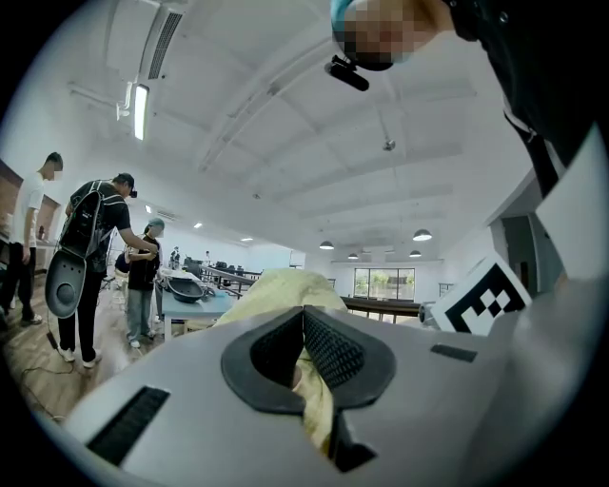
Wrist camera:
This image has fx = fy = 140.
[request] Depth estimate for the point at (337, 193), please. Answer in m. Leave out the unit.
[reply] 4.12
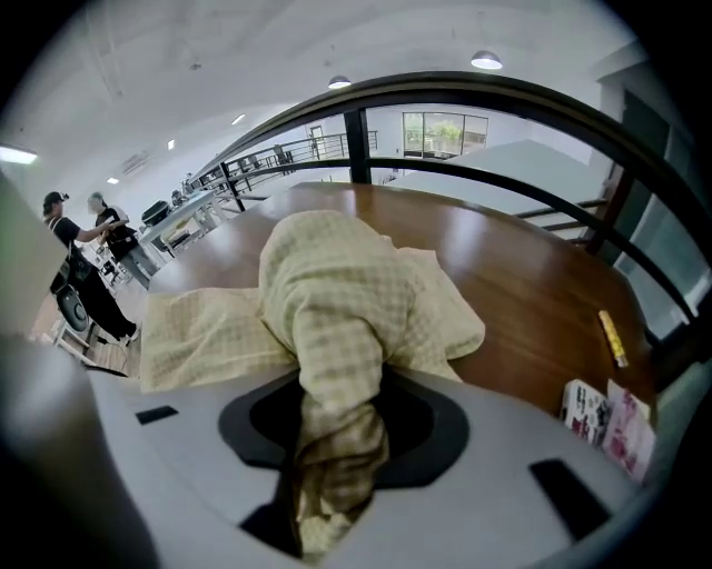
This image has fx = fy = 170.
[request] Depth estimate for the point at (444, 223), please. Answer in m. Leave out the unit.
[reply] 0.26
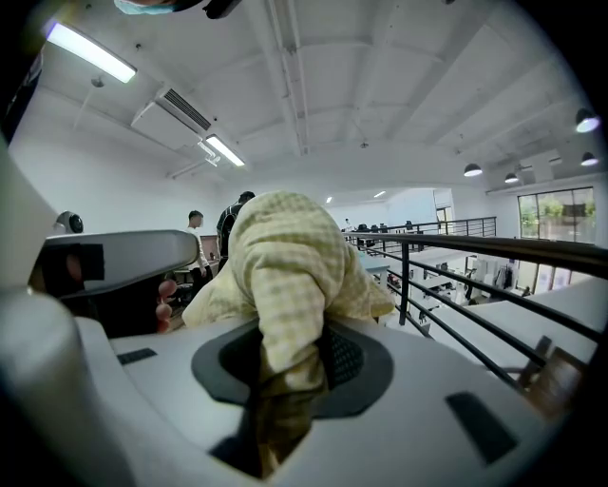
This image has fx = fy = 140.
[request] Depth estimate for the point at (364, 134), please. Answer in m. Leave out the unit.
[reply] 2.96
